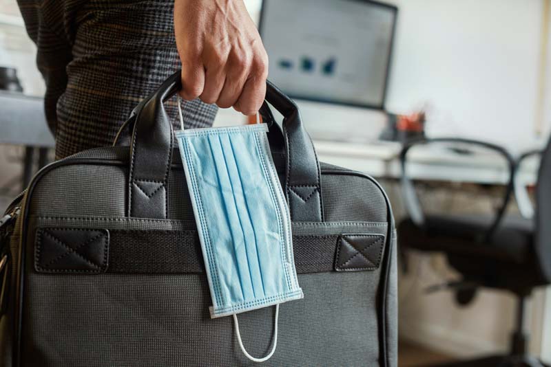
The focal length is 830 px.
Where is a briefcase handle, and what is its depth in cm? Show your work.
Location: (163, 142)
Endpoints: (130, 150), (317, 161)
Size in pixels = sqrt((317 - 130)^2 + (161 - 150)^2) = 187 px
True size: about 17.0 cm
Distance from the camera = focal length * true size / size in pixels = 830 * 17.0 / 187 = 75.5 cm
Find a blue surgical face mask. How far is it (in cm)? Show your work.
Location: (240, 220)
Endpoints: (219, 128), (268, 357)
Size in pixels = sqrt((268 - 219)^2 + (357 - 128)^2) = 234 px
True size: about 22.1 cm
Distance from the camera = focal length * true size / size in pixels = 830 * 22.1 / 234 = 78.4 cm
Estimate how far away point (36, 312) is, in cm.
71.1
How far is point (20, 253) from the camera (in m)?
0.711
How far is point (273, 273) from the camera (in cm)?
78.6
